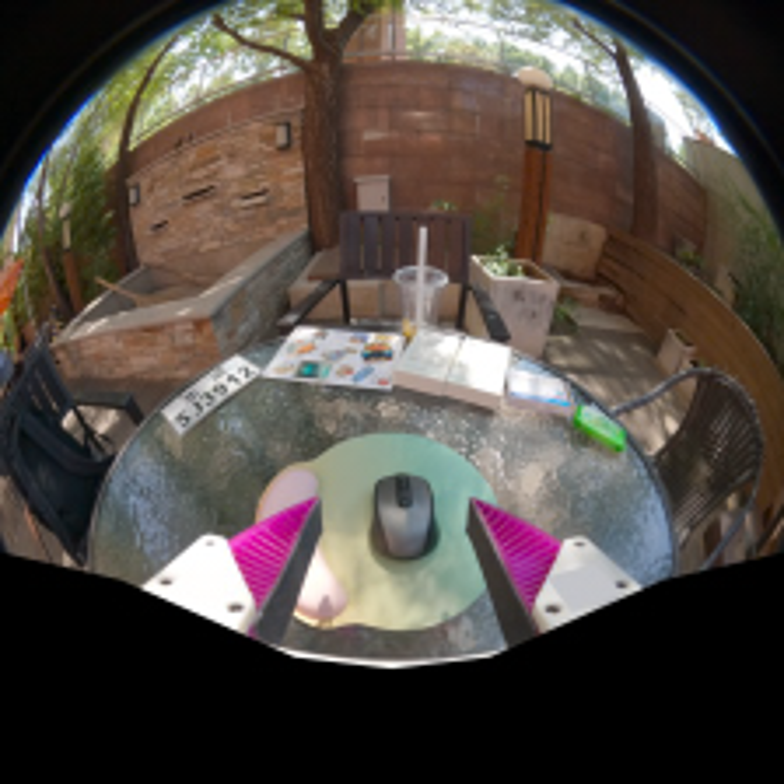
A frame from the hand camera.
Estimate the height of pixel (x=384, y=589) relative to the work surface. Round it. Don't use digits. Zero inches
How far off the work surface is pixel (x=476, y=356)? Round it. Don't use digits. One inch
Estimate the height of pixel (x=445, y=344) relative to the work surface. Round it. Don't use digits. One inch
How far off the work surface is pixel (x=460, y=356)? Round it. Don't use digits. One inch
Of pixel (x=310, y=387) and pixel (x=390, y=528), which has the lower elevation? Pixel (x=310, y=387)
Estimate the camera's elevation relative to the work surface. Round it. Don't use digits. Eleven inches
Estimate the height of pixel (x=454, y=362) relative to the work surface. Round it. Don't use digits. One inch
